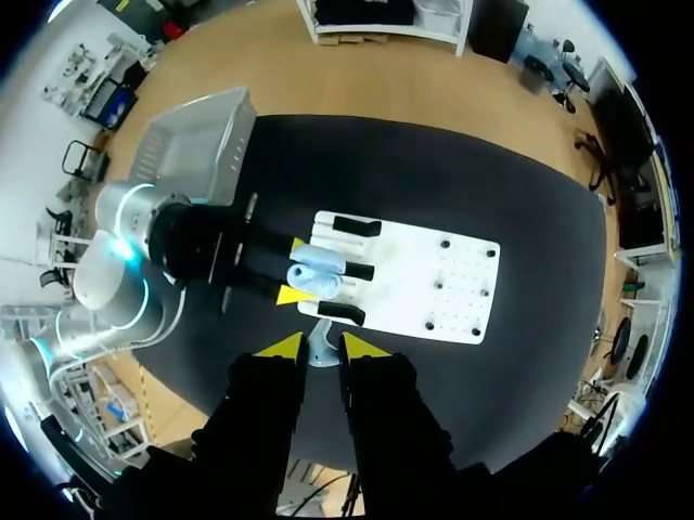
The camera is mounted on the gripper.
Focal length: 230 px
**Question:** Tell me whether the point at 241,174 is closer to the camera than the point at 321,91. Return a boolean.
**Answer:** true

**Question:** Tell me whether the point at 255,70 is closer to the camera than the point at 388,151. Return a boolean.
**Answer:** false

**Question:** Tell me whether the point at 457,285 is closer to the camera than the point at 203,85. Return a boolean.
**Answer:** true

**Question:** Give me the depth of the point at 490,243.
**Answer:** around 293 mm

